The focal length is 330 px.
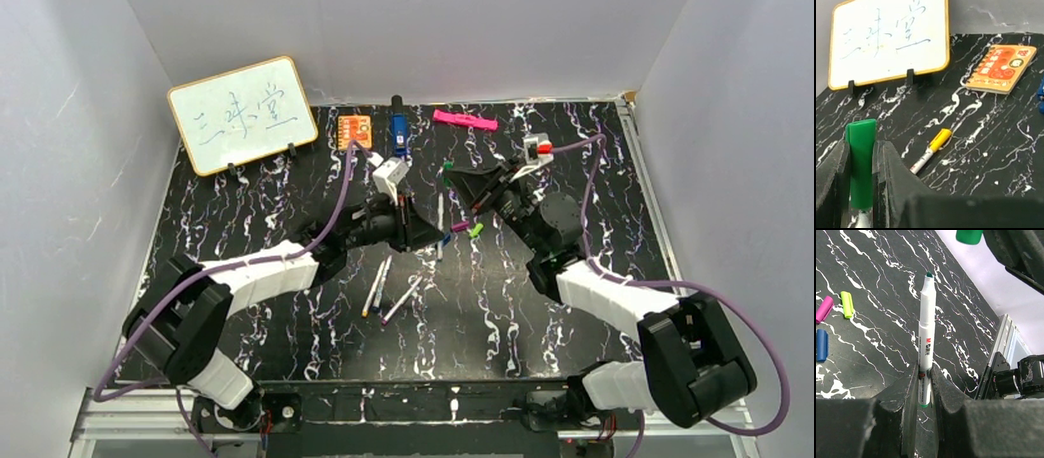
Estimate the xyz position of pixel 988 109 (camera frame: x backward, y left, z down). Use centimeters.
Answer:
(-51.0, -8.6, -0.8)

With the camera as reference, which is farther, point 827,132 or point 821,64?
point 821,64

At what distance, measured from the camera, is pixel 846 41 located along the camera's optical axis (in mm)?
721

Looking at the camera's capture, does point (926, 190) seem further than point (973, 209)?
Yes

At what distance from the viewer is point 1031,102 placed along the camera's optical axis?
1.580 feet

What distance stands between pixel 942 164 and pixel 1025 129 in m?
0.119

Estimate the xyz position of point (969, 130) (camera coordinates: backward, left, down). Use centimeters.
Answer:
(-49.2, -5.7, 2.4)

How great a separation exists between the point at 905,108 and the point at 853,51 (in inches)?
8.16

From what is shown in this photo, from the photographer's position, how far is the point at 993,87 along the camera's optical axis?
524mm

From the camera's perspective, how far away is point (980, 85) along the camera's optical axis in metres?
0.541

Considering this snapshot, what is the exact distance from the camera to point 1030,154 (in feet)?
1.384

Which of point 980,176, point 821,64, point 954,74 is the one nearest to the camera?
point 980,176

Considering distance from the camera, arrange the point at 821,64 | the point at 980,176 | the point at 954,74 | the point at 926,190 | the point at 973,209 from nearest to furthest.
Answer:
the point at 973,209 → the point at 926,190 → the point at 980,176 → the point at 954,74 → the point at 821,64

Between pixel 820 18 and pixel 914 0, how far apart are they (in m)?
0.278

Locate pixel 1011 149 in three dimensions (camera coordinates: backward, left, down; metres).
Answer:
(-0.439, -0.103, 0.045)

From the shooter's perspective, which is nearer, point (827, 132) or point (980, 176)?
point (980, 176)

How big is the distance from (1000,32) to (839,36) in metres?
0.352

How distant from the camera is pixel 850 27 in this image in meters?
0.723

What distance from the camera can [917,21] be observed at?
63.8cm

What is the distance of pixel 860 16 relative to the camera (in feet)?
2.337

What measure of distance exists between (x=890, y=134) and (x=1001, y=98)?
0.190 meters

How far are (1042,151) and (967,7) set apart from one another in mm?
370

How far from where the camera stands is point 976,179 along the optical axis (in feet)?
1.406
